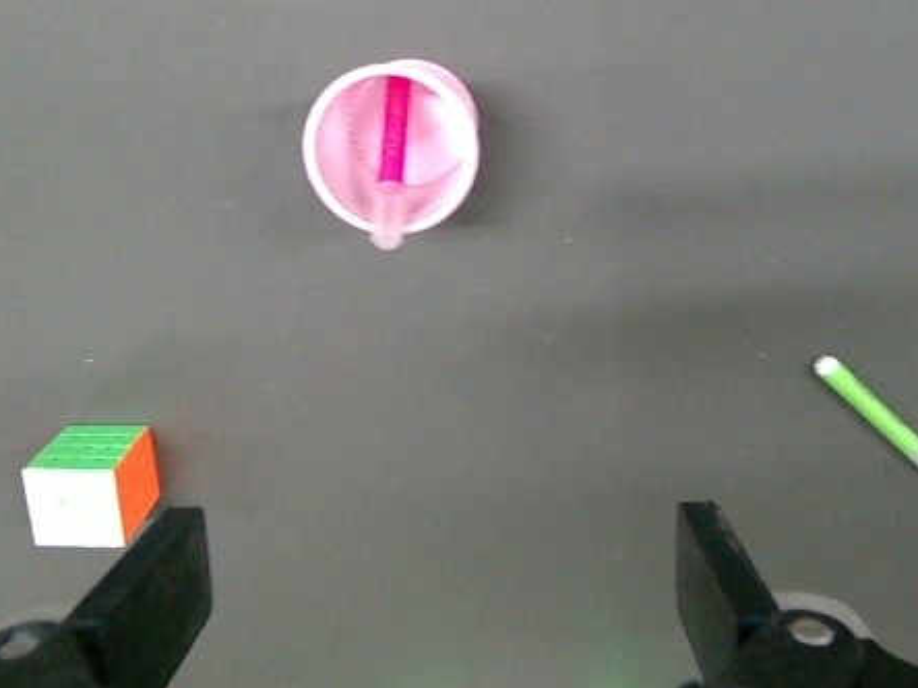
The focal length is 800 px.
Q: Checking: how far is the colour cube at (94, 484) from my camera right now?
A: Close to 20.6 in.
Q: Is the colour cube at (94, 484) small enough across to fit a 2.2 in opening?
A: No
